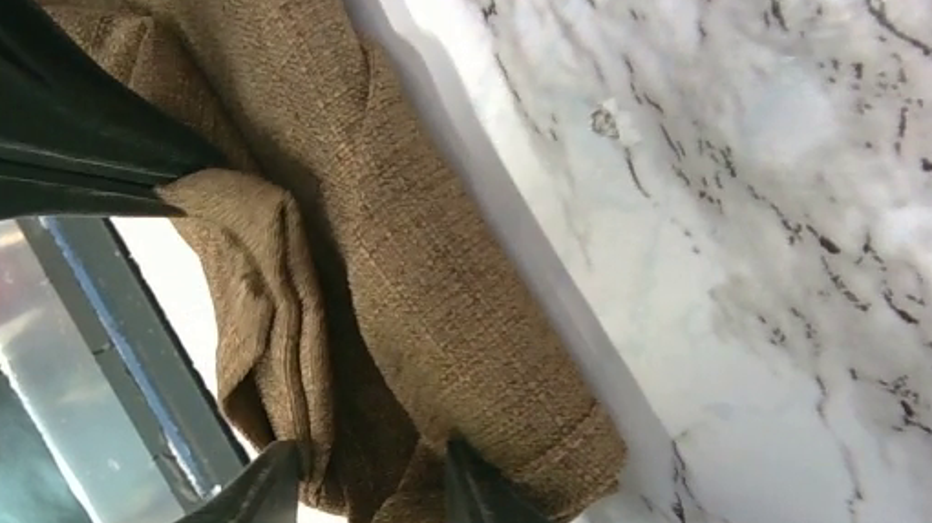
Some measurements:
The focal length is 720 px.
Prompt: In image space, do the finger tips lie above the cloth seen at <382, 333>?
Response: No.

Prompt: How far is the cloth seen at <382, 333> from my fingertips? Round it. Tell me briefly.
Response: Measured at the fingertips, my distance to the cloth seen at <382, 333> is 4 cm.

